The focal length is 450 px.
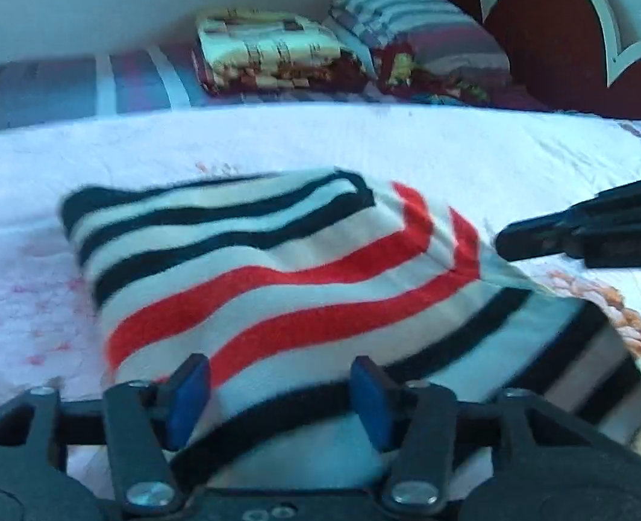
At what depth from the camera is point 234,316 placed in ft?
0.576

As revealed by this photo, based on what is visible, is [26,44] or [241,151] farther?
[26,44]

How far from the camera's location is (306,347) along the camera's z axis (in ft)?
0.551

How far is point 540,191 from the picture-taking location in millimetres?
422

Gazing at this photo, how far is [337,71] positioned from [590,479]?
129.5 centimetres

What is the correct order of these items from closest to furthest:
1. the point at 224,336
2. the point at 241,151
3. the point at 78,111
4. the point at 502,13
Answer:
the point at 224,336 < the point at 241,151 < the point at 78,111 < the point at 502,13

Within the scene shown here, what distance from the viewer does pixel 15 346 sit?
194mm

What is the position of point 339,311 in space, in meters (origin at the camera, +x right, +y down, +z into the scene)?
(0.008, 0.022, 0.188)

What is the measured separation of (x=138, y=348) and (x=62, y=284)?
111 millimetres

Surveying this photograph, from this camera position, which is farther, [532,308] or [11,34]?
[11,34]

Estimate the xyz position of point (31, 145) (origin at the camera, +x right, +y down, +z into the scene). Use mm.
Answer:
(-278, -113, 355)

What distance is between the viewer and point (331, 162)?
393 millimetres

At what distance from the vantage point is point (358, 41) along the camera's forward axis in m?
1.461

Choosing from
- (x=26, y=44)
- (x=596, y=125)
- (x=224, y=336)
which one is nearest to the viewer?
(x=224, y=336)

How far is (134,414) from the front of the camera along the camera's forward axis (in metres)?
0.085

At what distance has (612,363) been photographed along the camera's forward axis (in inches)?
6.86

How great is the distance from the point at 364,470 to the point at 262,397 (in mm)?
44

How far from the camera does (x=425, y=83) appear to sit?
1333 millimetres

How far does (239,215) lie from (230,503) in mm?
197

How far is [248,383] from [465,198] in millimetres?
300

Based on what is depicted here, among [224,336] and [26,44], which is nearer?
[224,336]

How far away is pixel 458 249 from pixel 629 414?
0.130m

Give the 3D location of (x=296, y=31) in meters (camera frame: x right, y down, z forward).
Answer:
(-0.065, -0.727, 1.282)
